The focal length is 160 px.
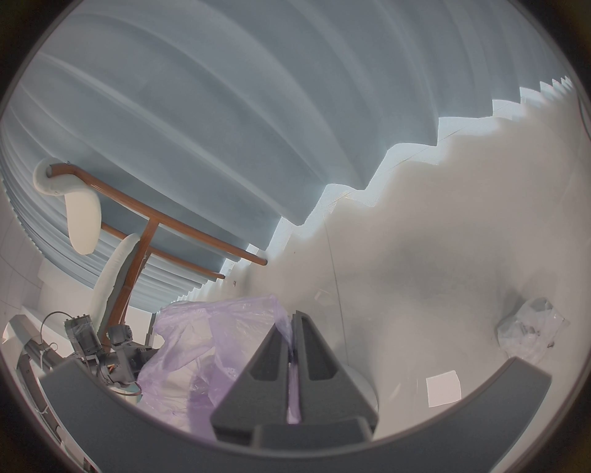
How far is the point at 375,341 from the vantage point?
0.24 m

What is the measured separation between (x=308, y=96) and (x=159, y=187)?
1.340ft

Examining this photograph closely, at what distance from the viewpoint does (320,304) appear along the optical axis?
364 mm

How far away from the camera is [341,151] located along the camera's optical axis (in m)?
0.30

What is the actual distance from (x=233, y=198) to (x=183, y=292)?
1.06 metres

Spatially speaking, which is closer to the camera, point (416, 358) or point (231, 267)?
point (416, 358)

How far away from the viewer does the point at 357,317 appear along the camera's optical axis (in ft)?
0.95

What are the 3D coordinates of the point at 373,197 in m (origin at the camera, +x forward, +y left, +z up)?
(0.397, -0.212, 0.107)

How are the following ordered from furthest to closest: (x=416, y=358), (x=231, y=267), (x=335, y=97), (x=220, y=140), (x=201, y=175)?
(x=231, y=267) → (x=201, y=175) → (x=220, y=140) → (x=335, y=97) → (x=416, y=358)

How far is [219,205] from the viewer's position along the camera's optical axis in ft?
1.44

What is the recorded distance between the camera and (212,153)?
0.937 ft

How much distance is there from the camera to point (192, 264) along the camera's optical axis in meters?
0.67

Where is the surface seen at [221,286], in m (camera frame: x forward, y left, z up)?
(0.764, 0.384, -0.255)

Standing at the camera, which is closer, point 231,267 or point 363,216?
point 363,216

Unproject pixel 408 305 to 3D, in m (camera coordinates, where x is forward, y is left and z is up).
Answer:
(0.236, -0.205, -0.122)

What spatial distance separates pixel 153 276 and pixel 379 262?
118.3 centimetres

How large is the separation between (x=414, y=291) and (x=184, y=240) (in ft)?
2.60

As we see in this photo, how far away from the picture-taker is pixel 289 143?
0.37 metres

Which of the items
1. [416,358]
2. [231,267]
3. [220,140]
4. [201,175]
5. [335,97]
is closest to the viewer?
[416,358]

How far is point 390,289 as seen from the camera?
27.2 cm

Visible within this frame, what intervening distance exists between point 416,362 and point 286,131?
530 mm

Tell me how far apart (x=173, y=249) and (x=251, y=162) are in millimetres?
560

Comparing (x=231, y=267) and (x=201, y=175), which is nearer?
(x=201, y=175)
